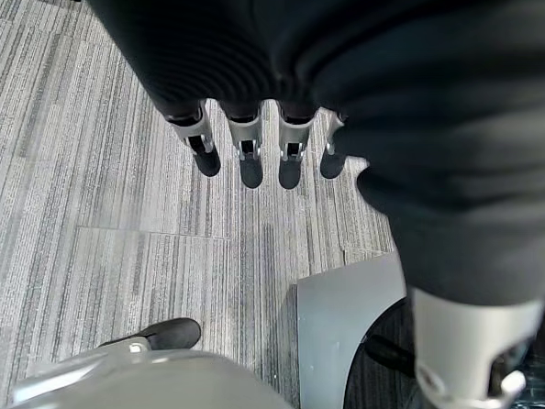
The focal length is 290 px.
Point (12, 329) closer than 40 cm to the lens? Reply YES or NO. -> NO
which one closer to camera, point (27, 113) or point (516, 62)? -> point (516, 62)
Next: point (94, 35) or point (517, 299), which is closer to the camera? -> point (517, 299)
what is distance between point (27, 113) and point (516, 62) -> about 88 cm
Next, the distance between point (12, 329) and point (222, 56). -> about 69 cm
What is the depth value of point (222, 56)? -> about 8 cm
